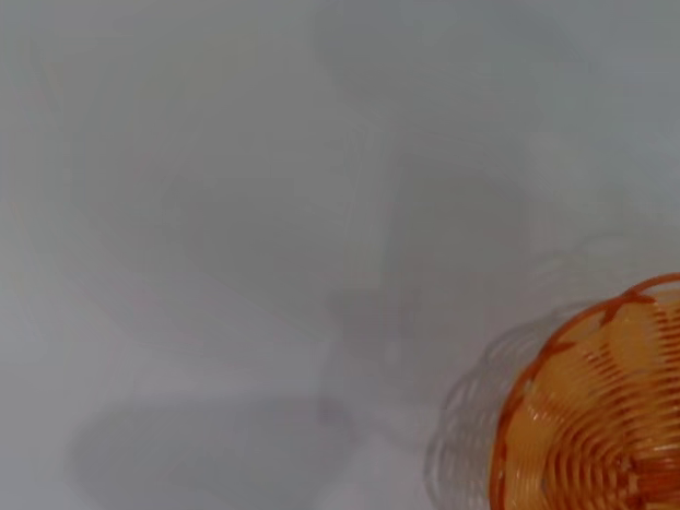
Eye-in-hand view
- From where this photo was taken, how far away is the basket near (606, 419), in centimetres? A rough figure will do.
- 25cm
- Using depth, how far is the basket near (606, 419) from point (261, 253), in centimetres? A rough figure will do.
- 15cm
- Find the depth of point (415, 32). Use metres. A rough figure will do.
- 0.33m
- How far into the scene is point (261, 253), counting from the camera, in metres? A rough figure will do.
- 0.29m
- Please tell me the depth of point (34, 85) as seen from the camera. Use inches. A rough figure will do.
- 13in
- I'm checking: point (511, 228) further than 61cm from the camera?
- no
